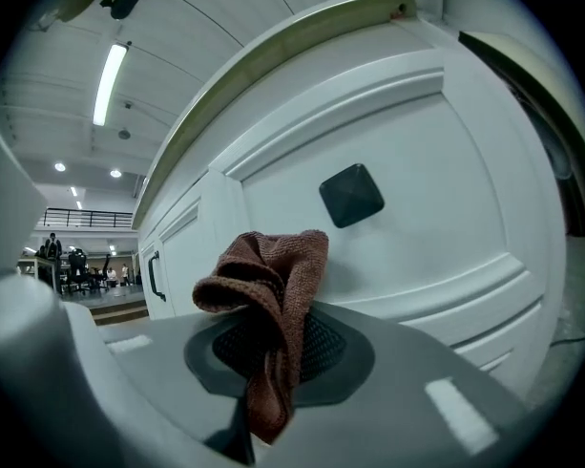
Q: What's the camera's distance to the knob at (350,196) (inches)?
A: around 3.0 in
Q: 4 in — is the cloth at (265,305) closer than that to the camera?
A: yes
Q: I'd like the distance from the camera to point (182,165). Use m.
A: around 0.217 m
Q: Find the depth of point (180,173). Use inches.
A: around 8.6 in
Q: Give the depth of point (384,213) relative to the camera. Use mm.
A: around 85 mm
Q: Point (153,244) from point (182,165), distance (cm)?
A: around 26.9 cm
